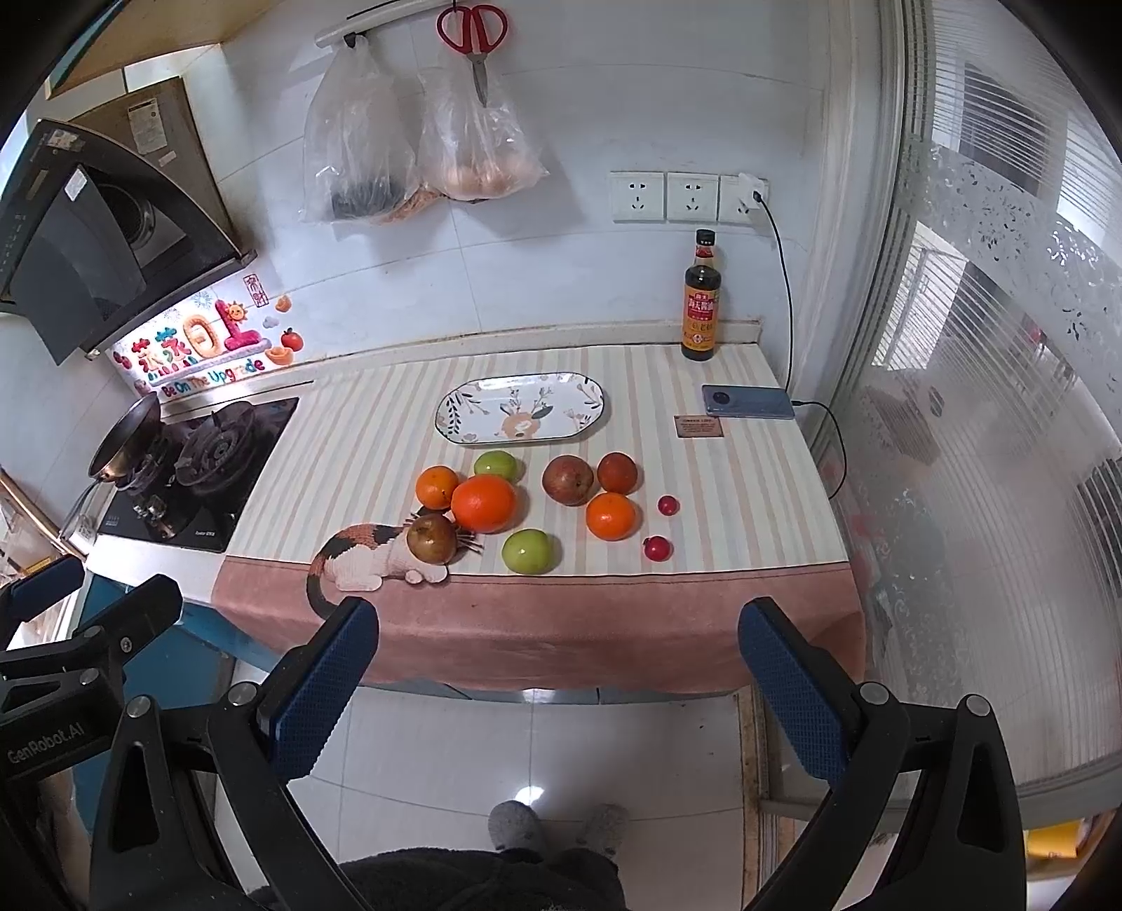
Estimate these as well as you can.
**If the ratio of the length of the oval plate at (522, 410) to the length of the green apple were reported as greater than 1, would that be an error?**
no

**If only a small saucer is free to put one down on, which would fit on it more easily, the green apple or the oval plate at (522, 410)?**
the green apple

